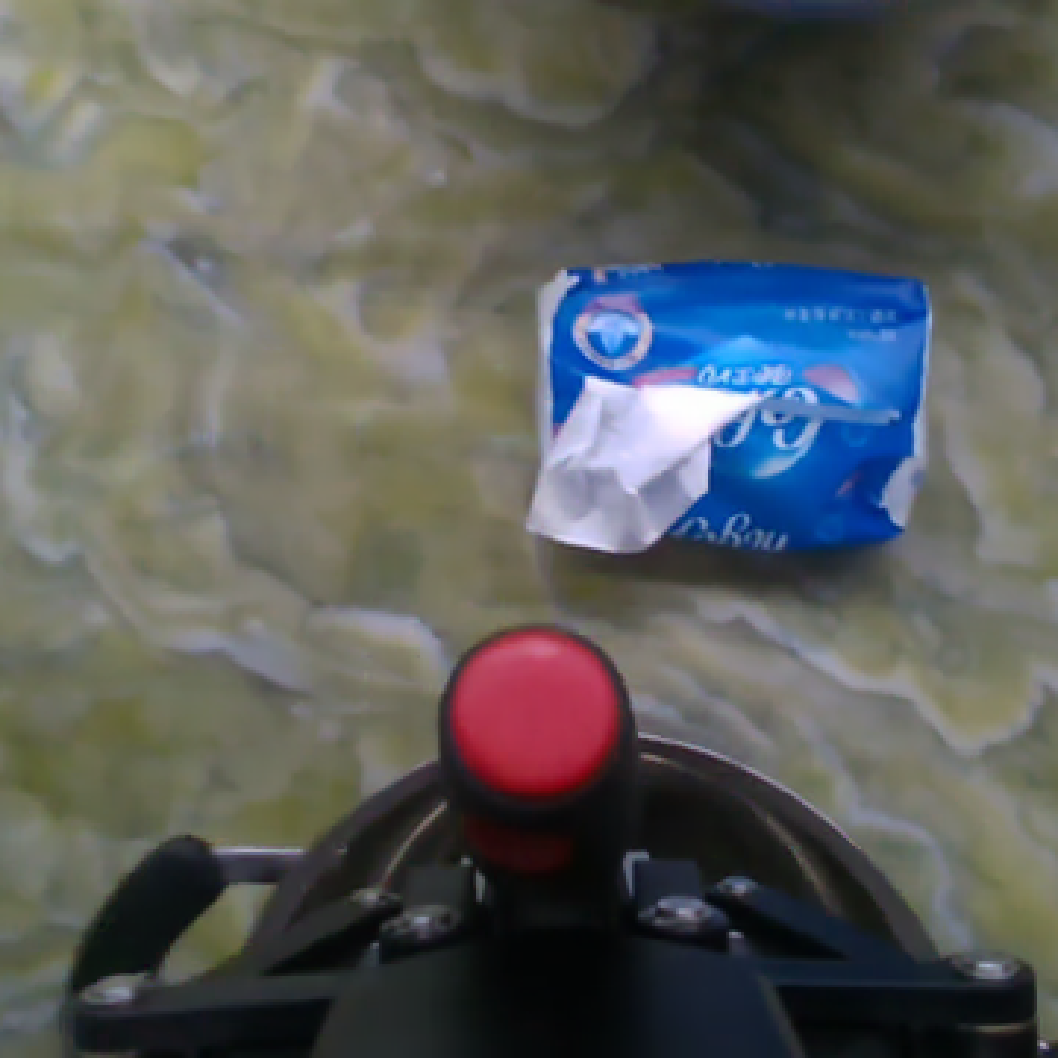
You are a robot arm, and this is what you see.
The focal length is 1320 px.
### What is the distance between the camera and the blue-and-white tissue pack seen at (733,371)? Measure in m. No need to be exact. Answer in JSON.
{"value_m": 0.49}

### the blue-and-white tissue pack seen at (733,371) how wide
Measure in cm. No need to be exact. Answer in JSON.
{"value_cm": 14}

